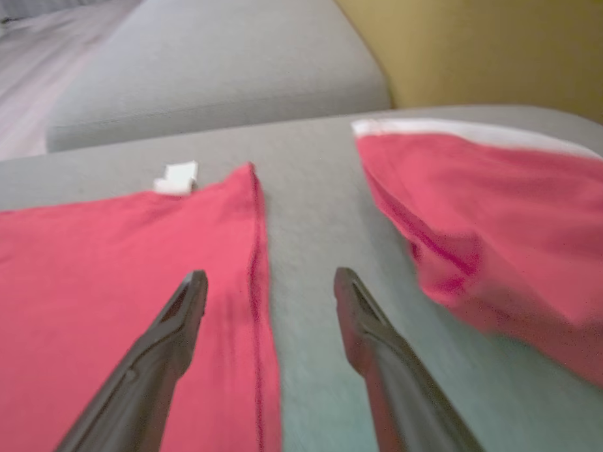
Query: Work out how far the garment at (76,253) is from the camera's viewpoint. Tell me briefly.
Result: 200 millimetres.
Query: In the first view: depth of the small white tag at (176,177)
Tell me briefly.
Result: 261 millimetres, roughly.
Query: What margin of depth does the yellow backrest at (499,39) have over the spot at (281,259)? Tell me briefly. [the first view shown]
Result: Something like 205 millimetres.
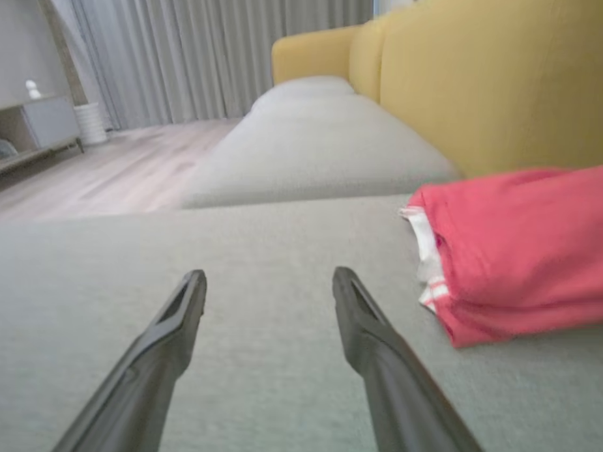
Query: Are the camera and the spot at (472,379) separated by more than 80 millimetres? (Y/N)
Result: Y
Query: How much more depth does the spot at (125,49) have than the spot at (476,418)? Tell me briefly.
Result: Roughly 3162 millimetres.
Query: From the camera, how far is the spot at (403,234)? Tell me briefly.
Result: I'd say 319 millimetres.
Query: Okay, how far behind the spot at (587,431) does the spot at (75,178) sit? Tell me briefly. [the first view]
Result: by 140 millimetres
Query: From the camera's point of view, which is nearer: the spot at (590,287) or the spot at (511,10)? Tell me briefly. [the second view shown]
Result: The spot at (590,287) is the nearer one.
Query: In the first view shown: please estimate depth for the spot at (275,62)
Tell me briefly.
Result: About 498 millimetres.
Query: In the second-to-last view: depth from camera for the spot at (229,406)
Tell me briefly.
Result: Roughly 137 millimetres.
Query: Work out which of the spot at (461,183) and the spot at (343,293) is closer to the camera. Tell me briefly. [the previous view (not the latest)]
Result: It looks like the spot at (343,293) is nearer.
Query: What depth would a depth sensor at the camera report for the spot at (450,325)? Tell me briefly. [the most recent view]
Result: 199 millimetres, roughly.
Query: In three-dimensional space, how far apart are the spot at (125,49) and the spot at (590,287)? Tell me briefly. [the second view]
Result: That's roughly 4188 millimetres.
